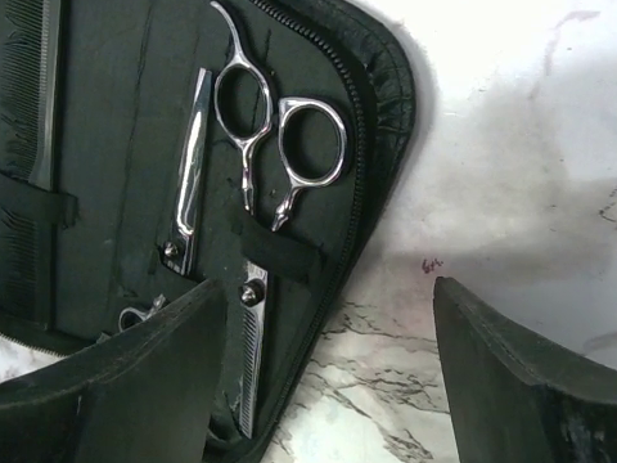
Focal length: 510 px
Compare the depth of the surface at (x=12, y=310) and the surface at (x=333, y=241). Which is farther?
the surface at (x=12, y=310)

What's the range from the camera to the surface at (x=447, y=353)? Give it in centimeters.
12.7cm

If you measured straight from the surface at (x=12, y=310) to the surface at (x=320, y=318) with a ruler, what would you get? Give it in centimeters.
18.1cm

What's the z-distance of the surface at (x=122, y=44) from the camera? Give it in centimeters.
18.5cm

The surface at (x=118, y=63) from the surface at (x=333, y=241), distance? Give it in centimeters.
10.5cm

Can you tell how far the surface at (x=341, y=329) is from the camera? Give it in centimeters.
18.0cm

